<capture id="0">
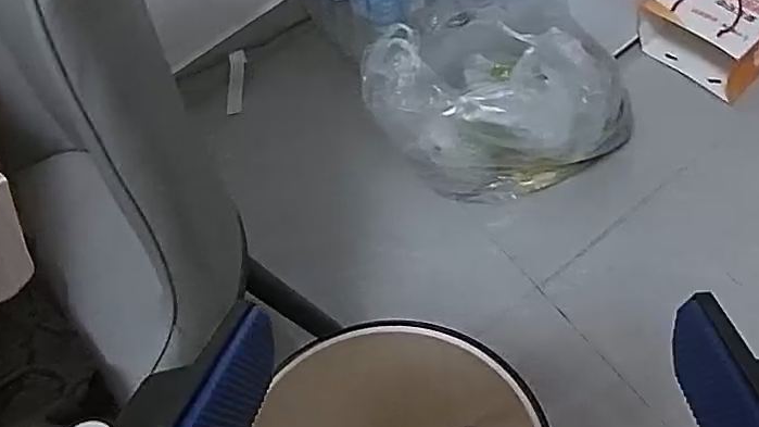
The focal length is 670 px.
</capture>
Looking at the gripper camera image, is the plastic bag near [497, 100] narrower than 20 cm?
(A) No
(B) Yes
A
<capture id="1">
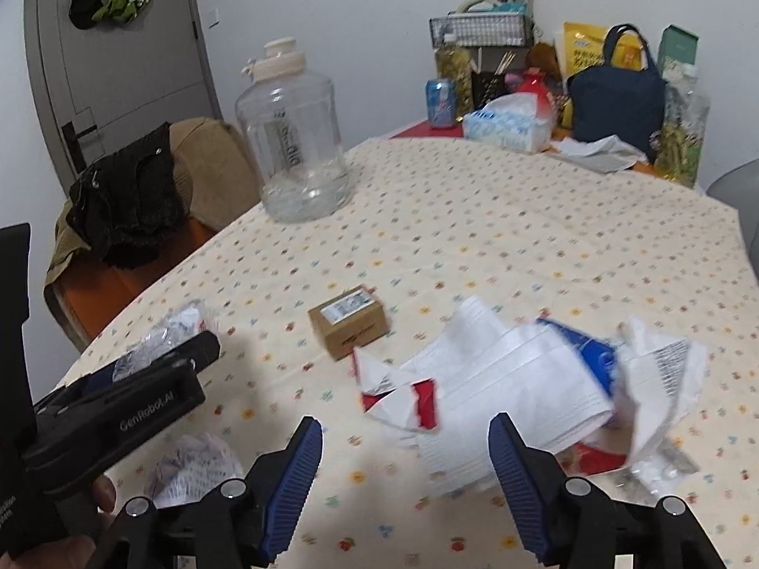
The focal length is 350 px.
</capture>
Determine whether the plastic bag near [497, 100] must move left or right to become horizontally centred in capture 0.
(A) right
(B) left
B
